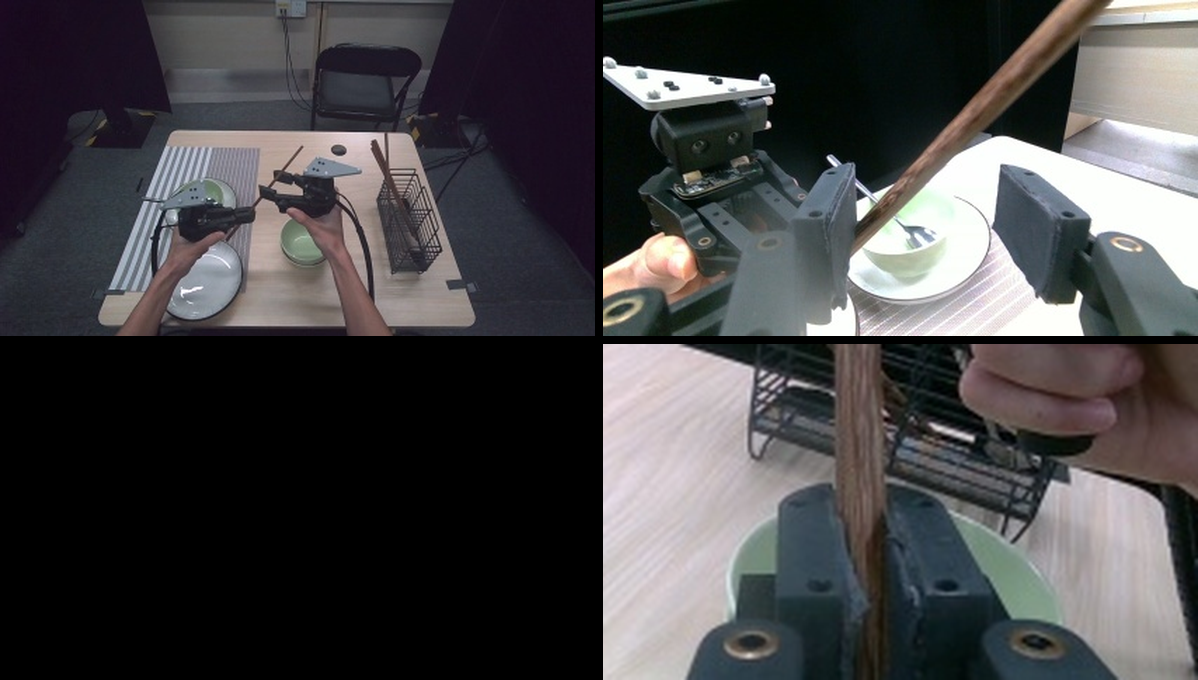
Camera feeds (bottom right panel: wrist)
What's the range from the camera to the point at (682,629)? Use centimeters. Return JSON.
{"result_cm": 31.5}
What's the range from the camera to the point at (680,562)? Use centimeters. Return JSON.
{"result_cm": 35.5}
What's the range from the camera to the point at (933,421)? Use centimeters. Return JSON.
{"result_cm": 51.6}
What's the range from the camera to the point at (921,385)? Use centimeters. Return JSON.
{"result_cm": 44.7}
What's the range from the camera to the point at (1115,375)? Use centimeters. Return JSON.
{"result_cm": 19.4}
What's the range from the camera to the point at (743,675)? Use centimeters. Return JSON.
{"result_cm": 6.4}
